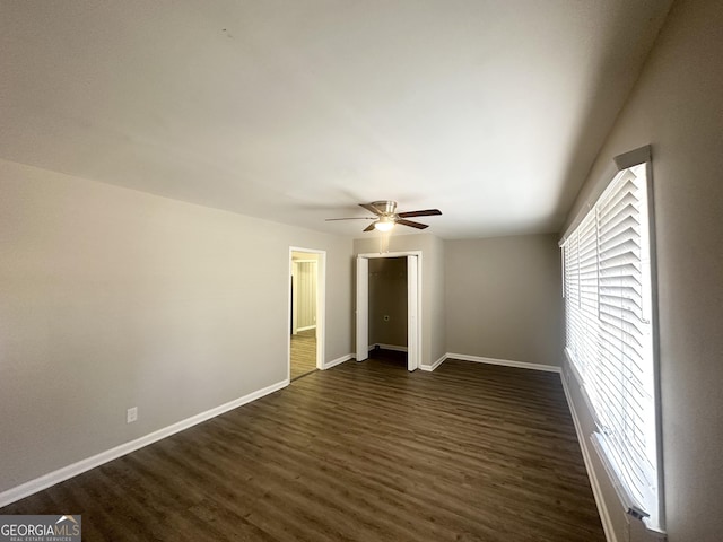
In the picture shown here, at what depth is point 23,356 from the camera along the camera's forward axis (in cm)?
209

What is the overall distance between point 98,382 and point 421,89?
3260mm

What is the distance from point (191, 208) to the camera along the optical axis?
10.3 ft

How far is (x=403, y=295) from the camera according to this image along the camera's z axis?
638 centimetres

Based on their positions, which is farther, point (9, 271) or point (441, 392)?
point (441, 392)

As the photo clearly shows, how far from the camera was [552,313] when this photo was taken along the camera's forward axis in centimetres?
496

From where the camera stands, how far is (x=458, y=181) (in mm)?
2418

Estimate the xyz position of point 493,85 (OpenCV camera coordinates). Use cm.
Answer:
(57, -80, 125)

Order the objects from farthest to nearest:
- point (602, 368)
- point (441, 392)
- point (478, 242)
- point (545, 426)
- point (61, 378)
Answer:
1. point (478, 242)
2. point (441, 392)
3. point (545, 426)
4. point (61, 378)
5. point (602, 368)

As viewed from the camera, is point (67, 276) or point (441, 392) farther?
point (441, 392)

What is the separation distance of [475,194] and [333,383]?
130 inches

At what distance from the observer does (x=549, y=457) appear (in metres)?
2.56

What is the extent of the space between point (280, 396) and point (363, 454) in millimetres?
1701

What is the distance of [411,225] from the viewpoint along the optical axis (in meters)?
3.23

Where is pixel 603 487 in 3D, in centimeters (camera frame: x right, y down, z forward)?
(159, 142, 190)

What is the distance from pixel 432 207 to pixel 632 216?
81.4 inches

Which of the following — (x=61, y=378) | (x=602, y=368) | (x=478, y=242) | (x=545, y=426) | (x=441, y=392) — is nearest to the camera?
(x=602, y=368)

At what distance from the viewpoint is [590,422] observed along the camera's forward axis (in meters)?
2.26

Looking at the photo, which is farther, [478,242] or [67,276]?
[478,242]

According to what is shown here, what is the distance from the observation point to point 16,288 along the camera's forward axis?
2064 millimetres

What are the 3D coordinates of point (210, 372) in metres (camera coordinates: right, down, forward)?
(-1.73, 1.16, 3.32)

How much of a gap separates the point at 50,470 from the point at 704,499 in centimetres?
367

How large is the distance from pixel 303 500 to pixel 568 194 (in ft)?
11.4
